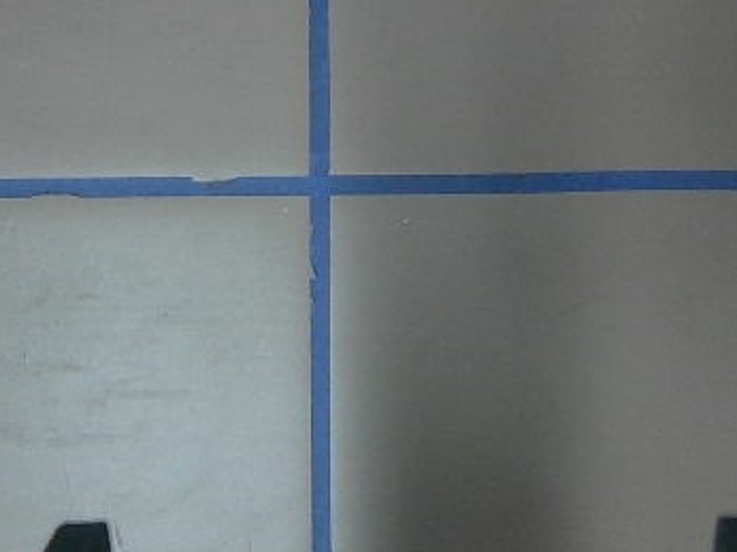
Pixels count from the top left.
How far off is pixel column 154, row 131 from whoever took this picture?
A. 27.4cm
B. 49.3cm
B
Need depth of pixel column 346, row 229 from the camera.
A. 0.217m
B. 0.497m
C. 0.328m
B
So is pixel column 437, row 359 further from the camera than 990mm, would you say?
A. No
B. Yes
A
